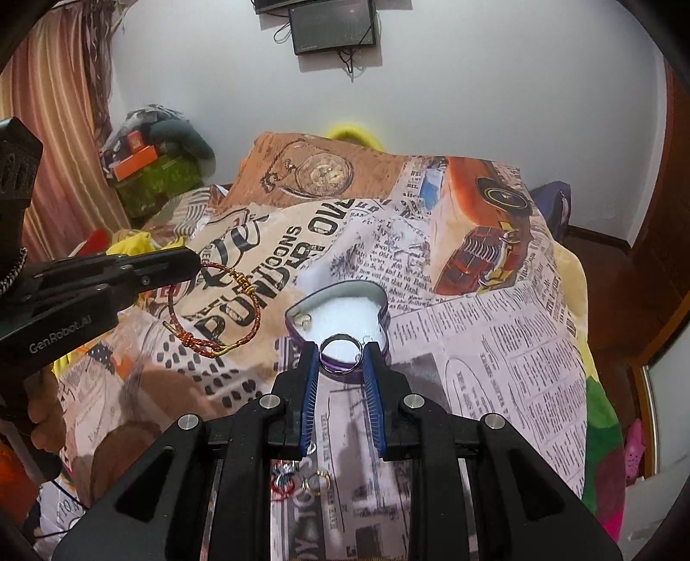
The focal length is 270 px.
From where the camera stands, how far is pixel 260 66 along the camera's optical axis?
40.34 inches

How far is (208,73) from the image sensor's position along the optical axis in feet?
3.463

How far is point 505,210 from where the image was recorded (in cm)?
47.2

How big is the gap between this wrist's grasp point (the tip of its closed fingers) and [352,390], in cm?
10.5

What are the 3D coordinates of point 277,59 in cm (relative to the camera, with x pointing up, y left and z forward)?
(117.2, 30.4, 98.7)

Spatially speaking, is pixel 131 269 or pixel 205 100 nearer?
pixel 131 269

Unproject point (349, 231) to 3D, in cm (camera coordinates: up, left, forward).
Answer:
(6.8, -1.7, 33.7)

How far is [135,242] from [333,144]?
601 mm

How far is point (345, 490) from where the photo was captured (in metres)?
0.148

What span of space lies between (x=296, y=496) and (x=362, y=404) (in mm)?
93

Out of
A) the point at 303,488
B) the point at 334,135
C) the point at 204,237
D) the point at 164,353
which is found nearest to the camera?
the point at 303,488

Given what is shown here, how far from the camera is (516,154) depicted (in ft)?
3.407

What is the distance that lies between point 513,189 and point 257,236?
23.12 inches

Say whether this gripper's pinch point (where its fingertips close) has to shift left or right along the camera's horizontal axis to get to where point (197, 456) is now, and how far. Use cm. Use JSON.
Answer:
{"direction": "left", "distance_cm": 3.9}

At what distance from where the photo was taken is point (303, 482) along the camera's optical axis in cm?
15.5

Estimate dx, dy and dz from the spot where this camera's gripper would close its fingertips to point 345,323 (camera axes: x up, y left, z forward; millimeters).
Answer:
(0, -8, 124)

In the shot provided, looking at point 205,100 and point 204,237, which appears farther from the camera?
point 205,100

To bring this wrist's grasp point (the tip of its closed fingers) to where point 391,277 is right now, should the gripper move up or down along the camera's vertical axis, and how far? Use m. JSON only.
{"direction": "up", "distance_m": 0.045}

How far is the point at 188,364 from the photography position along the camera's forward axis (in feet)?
0.707

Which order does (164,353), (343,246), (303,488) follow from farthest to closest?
(343,246)
(164,353)
(303,488)

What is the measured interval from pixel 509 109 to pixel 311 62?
1.012 meters

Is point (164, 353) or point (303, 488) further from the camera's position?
point (164, 353)

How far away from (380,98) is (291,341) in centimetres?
128.7

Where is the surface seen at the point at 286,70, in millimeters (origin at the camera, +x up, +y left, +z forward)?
(1108, 256, 1032)

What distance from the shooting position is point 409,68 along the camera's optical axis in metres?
0.914

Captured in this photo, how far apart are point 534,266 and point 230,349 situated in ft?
1.331

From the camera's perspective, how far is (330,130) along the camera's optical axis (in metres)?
1.246
